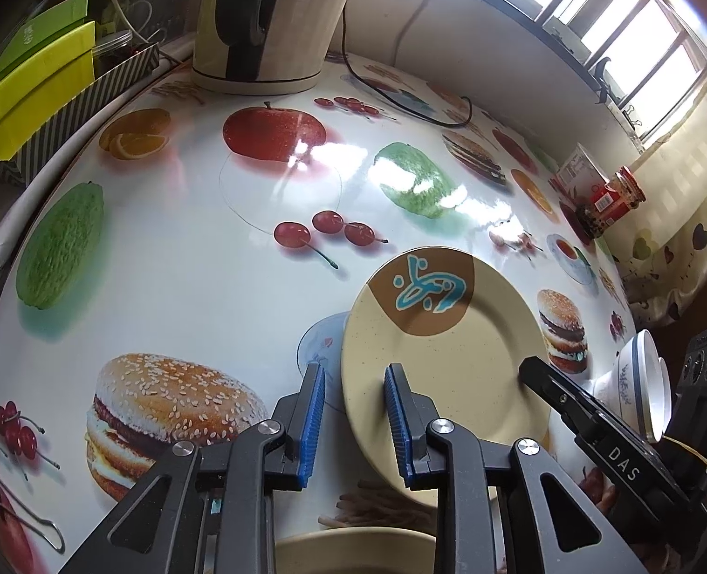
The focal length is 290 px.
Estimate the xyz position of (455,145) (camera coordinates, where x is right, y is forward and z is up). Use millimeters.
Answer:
(116, 285, 163)

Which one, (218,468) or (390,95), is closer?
(218,468)

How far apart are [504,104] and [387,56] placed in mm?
237

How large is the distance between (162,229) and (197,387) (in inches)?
3.52

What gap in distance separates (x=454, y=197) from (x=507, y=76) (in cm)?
38.6

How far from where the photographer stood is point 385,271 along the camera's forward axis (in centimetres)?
14.4

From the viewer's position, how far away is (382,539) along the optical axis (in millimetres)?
90

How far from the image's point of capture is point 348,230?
0.571 feet

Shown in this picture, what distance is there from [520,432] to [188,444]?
17.2cm

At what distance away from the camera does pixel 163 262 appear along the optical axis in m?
0.126

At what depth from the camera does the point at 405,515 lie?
0.361 feet

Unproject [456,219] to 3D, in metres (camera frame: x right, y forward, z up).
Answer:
(0.083, 0.217, 0.055)

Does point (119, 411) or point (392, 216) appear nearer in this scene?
point (119, 411)

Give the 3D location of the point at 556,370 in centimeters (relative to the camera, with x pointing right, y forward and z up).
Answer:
(12.5, 13.8, -4.9)

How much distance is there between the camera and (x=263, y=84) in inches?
8.08

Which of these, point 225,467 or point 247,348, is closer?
point 225,467

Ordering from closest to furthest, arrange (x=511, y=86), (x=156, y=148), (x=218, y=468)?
(x=218, y=468) < (x=156, y=148) < (x=511, y=86)

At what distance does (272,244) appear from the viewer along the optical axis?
0.499 ft

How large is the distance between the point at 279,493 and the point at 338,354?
74mm

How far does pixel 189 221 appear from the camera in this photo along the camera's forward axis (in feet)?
0.463

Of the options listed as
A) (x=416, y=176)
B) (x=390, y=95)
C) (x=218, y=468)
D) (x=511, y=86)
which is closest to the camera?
(x=218, y=468)

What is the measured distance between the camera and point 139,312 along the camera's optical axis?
112mm

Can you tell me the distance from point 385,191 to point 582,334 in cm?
24.7
